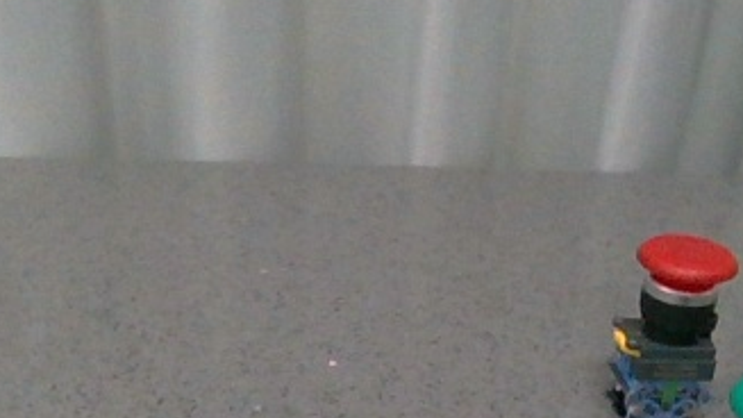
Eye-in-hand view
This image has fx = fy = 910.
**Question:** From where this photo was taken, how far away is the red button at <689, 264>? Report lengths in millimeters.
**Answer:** 352

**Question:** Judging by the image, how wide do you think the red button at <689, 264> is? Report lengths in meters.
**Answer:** 0.04

